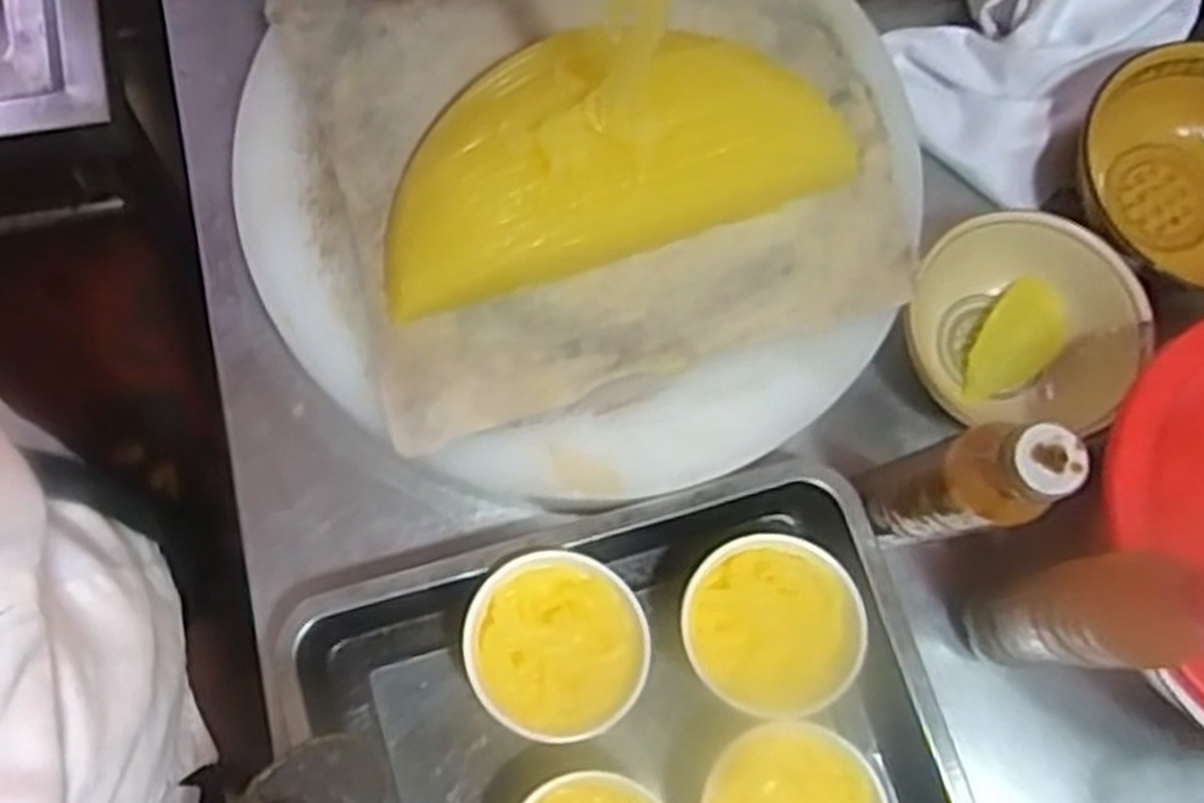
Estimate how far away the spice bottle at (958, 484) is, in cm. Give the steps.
Edges: (865, 509), (1090, 453)
Actual span ≈ 13.6 cm
Apparent span = √((1090 − 865)² + (509 − 453)²) = 232 px
Focal length ≈ 1000 px
Depth = focal length × actual span / apparent span = 1000 × 13.6 / 232 = 58.6 cm
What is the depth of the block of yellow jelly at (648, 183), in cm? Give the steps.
Edges: (384, 275), (850, 126)
Actual span ≈ 31.3 cm
Apparent span = √((850 − 384)² + (275 − 126)²) = 489 px
Depth = focal length × actual span / apparent span = 1000 × 31.3 / 489 = 64.0 cm
